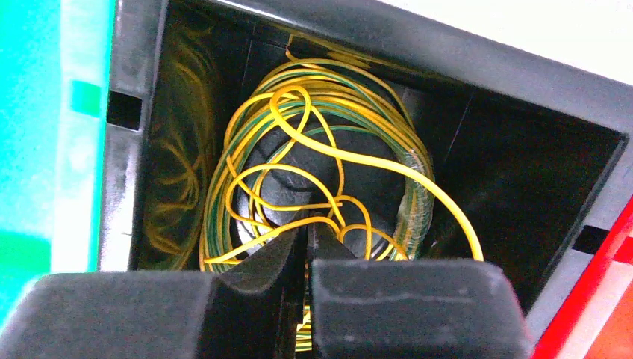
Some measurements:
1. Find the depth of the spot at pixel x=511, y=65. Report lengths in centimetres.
approximately 6.6 centimetres
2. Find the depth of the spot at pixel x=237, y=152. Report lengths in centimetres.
approximately 13.3 centimetres
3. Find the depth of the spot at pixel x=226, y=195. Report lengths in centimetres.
approximately 13.8 centimetres
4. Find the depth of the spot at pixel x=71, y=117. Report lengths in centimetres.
approximately 6.9 centimetres
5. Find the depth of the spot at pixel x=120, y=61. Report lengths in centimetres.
approximately 6.5 centimetres
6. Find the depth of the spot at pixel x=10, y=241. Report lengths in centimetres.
approximately 16.4 centimetres
